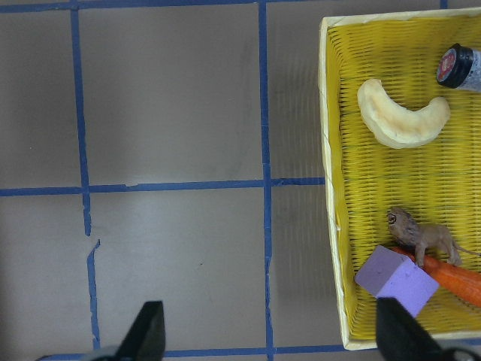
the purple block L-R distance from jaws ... 15.7 centimeters right
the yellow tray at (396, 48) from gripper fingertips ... 39.8 centimeters
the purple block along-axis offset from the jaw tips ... 24.3 centimeters
